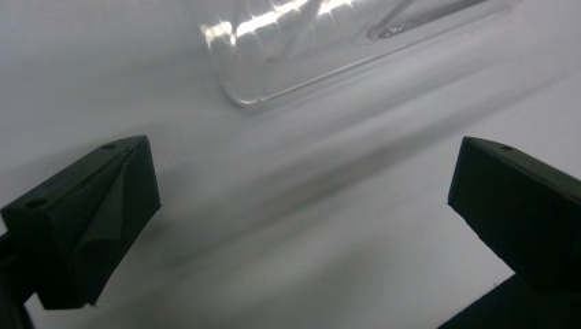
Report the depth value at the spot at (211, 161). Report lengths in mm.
Maybe 105 mm.

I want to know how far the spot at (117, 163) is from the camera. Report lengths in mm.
I'd estimate 69 mm.

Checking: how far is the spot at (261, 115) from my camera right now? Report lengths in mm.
Its depth is about 111 mm.

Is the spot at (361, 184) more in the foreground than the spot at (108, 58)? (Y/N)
N

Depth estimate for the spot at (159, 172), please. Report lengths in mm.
Maybe 101 mm.

